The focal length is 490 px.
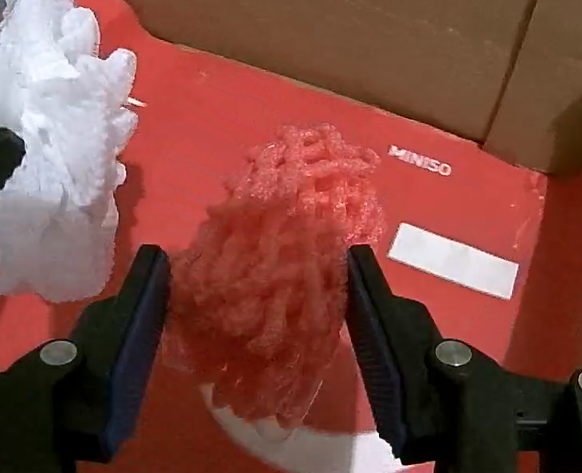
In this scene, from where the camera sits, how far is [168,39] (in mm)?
317

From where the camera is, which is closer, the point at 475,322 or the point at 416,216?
the point at 475,322

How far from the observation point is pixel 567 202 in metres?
0.233

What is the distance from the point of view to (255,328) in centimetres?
9.7

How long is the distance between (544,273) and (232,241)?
17.8 centimetres

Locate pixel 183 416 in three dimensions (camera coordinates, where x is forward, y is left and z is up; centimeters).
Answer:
(19.1, 4.2, -7.6)

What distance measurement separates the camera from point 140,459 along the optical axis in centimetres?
18.1

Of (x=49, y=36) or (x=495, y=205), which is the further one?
(x=495, y=205)

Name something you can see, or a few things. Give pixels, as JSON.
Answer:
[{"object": "red mesh pouf", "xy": [288, 255]}]

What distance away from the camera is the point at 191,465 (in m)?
0.181

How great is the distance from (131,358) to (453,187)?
20.6cm

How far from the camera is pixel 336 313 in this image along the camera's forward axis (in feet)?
0.346

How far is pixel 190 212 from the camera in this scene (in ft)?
0.783

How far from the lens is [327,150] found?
12.6cm

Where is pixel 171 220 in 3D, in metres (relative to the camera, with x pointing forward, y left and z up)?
(0.237, 0.058, 0.007)

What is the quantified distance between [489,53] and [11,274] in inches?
8.89

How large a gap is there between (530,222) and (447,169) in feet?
0.179

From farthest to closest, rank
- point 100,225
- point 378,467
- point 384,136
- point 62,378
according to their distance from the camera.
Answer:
point 384,136 > point 378,467 > point 100,225 > point 62,378
